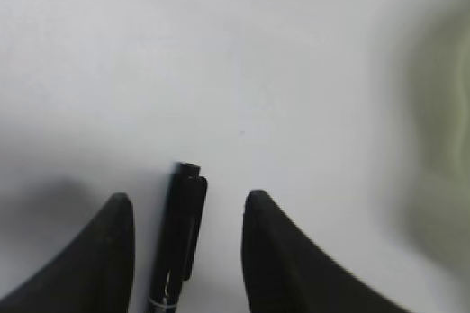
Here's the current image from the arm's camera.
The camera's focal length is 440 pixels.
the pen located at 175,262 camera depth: 15.3 centimeters
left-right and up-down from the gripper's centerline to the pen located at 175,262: 0.6 centimeters to the left, 3.0 centimeters down
